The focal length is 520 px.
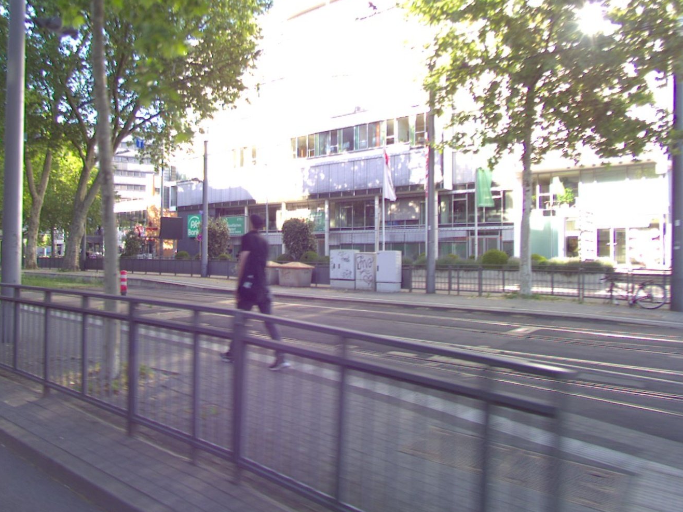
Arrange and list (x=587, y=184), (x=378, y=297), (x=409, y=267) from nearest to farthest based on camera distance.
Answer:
(x=378, y=297) < (x=409, y=267) < (x=587, y=184)

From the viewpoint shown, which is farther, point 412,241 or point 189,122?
point 412,241

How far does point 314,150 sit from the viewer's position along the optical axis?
49.6m

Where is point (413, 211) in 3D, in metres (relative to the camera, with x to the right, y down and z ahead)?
(6.06, -3.74, 45.47)

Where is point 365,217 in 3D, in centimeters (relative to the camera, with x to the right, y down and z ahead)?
(206, -353, 4844)

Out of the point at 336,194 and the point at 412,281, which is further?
the point at 336,194

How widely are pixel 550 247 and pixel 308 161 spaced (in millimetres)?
22616

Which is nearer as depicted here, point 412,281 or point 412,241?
point 412,281

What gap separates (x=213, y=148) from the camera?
58.2 metres

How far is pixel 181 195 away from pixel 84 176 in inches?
1308

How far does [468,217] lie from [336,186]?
39.8ft

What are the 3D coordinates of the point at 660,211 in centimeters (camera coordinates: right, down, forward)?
(2015, -280, 3560)

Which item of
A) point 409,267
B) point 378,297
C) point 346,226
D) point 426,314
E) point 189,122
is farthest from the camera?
point 346,226

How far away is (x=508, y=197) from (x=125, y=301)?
109 ft

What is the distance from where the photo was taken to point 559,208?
4045cm

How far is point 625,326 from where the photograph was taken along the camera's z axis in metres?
11.5

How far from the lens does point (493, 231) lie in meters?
41.5

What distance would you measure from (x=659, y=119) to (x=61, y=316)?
1415cm

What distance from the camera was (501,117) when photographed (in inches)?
624

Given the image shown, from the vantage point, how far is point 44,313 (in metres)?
10.3

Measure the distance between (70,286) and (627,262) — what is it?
40761 millimetres

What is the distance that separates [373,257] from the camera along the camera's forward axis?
18942 mm

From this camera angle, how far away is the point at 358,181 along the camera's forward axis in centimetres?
4664
